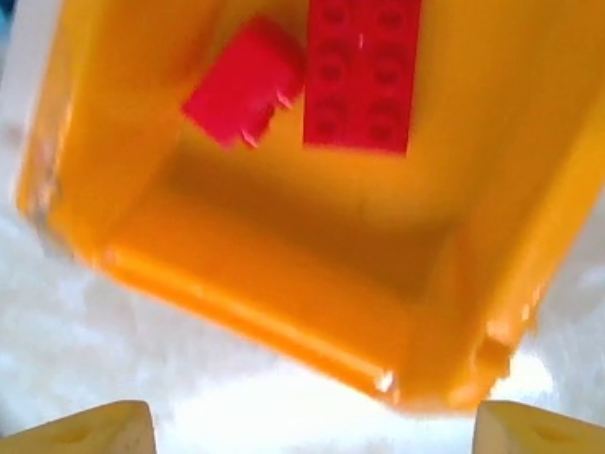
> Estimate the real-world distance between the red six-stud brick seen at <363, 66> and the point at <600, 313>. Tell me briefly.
Estimated: 11.6 centimetres.
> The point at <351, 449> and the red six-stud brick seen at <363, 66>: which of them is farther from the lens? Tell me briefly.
Looks like the point at <351, 449>.
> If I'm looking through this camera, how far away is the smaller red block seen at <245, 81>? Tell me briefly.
About 18.0 centimetres.
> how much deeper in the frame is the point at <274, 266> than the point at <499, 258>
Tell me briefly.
My estimate is 5.7 centimetres.
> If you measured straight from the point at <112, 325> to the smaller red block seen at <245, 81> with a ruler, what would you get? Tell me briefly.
The distance is about 12.9 centimetres.
